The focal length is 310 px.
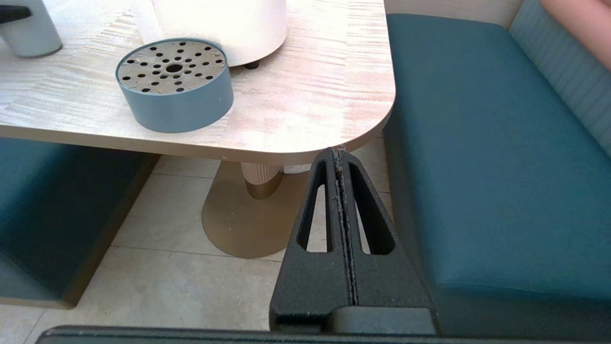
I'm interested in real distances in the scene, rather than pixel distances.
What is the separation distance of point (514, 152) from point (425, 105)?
252 millimetres

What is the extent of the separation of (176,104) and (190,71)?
4.8cm

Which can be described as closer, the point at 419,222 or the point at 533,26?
the point at 419,222

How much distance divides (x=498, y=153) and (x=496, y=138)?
0.056 metres

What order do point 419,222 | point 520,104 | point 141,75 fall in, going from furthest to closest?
point 520,104, point 419,222, point 141,75

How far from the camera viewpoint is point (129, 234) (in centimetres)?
107.3

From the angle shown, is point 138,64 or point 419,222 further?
point 419,222

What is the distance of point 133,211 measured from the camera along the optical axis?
3.740ft

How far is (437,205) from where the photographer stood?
0.634 meters

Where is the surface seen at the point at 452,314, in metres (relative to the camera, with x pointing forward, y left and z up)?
(0.639, -0.311, -0.298)

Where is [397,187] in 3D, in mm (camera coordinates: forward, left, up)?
(877, -265, -43)

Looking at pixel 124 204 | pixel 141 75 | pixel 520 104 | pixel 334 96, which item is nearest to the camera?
pixel 141 75

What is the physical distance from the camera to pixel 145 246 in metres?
1.044

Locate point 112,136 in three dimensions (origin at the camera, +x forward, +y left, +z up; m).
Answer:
(0.332, 0.208, 0.039)

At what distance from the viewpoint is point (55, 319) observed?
0.891 metres

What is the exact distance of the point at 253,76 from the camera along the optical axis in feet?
1.357

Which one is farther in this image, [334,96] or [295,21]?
[295,21]

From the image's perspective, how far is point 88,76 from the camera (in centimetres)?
41.1

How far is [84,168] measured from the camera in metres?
0.841

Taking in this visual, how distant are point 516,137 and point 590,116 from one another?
30.5 cm

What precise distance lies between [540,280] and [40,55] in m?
0.878

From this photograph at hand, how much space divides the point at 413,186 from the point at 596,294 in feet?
1.199

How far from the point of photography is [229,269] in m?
1.002
